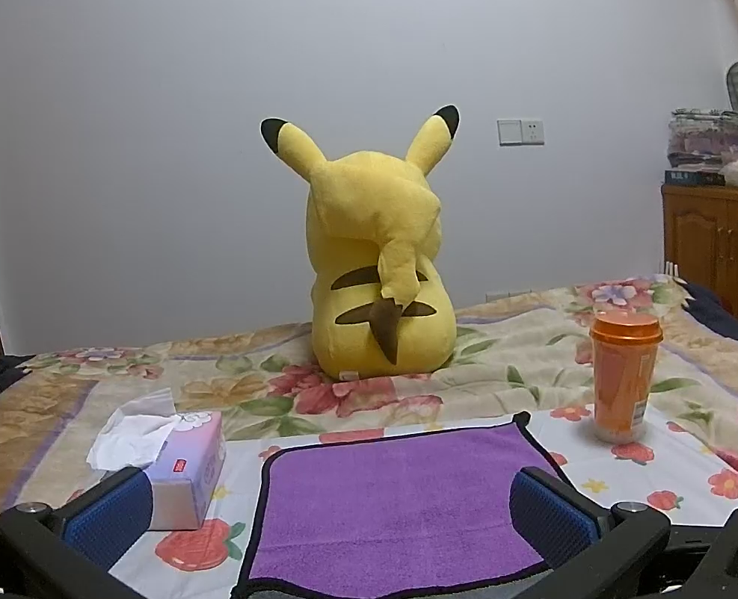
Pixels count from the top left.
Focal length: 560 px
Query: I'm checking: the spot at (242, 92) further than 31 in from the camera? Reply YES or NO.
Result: YES
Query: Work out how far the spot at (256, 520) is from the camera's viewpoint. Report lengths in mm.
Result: ~456 mm
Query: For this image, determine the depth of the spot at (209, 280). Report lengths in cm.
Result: ~180.8 cm
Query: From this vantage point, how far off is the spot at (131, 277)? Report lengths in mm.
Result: ~1773 mm
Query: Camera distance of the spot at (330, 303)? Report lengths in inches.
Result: ~34.0 in
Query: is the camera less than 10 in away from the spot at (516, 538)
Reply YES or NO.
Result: NO
